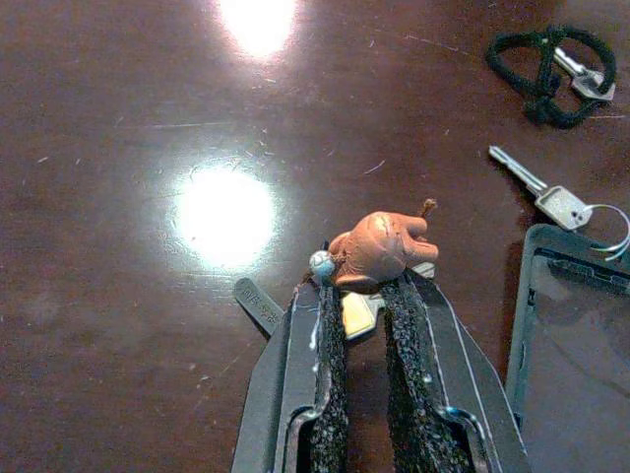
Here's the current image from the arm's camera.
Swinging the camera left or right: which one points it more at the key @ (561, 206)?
Right
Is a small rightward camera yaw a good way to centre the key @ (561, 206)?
Yes
